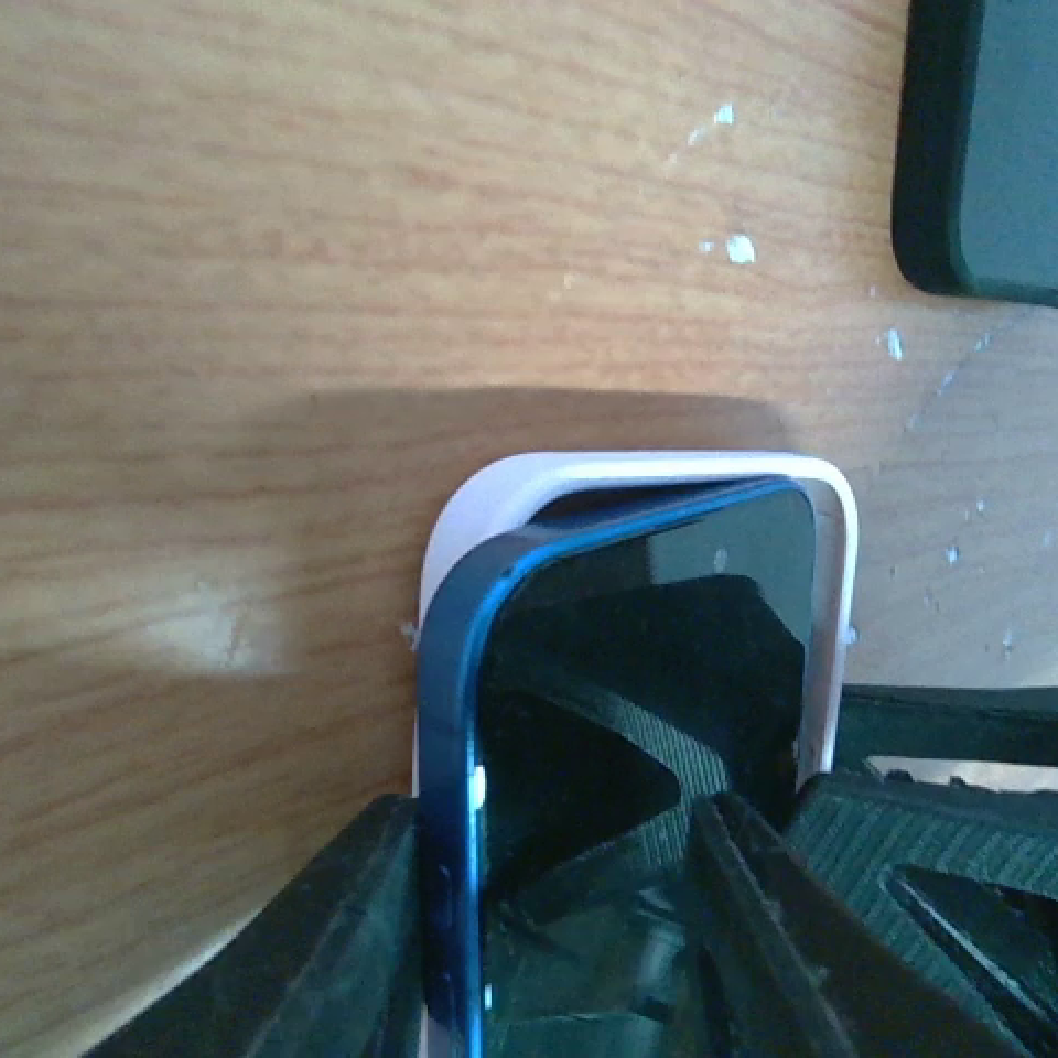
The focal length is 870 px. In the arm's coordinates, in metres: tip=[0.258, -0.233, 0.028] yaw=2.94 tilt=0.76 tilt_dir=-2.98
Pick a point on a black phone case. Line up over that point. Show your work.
Black phone case: pixel (1015, 135)
Going straight down, the gripper lands at: (558, 847)
Gap right in the picture ≈ 0.109 m
Gap up in the picture ≈ 0.092 m
Picture right, in the arm's axes = (cos(yaw), sin(yaw)) = (cos(2.94), sin(2.94)) = (-0.980, 0.200)
Picture up, in the arm's axes = (-sin(yaw), cos(yaw)) = (-0.200, -0.980)
Move = gap right * picture right + gap up * picture up = 0.109 * (-0.980, 0.200) + 0.092 * (-0.200, -0.980) = (-0.125, -0.068) m
New position = tip + move = (0.258, -0.233) + (-0.125, -0.068) = (0.133, -0.301) m
Distance to move = sqrt((-0.125)^2 + (-0.068)^2) = 0.142 m
Lined up to begin with (within 0.02 m)? 0.142 >= 0.02, so no
